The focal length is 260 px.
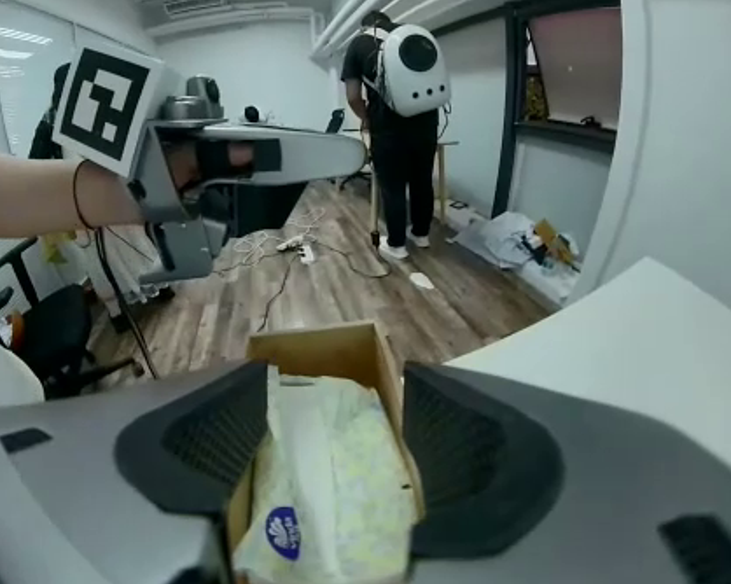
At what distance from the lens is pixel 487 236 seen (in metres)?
1.81

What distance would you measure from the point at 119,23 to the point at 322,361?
4184 mm

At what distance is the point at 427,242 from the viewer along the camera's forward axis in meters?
1.92

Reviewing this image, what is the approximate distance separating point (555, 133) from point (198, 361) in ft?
8.13

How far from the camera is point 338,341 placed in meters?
0.24

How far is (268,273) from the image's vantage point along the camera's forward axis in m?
1.76

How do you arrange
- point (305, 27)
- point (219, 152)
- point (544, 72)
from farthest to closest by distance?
point (305, 27)
point (544, 72)
point (219, 152)

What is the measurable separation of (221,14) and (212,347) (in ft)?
13.07

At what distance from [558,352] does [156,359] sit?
1.67 metres

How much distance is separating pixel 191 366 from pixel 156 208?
4.555 feet

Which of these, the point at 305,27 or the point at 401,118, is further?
the point at 305,27

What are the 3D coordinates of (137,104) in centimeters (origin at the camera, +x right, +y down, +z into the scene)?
(-12.1, -9.4, 8.5)

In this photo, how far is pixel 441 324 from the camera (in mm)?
1378

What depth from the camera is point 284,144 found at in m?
0.14

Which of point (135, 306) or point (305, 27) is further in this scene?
point (305, 27)

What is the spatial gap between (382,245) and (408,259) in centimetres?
21.7

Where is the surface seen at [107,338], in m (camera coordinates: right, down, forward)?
(-1.526, 0.370, 1.184)

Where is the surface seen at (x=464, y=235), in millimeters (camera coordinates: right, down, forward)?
(764, -413, 1952)

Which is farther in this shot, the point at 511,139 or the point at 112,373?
the point at 511,139

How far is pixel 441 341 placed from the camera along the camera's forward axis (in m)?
1.29

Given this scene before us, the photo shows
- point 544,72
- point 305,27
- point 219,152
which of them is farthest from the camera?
point 305,27

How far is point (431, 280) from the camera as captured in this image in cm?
164.2

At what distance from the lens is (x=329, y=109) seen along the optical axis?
10.822 ft
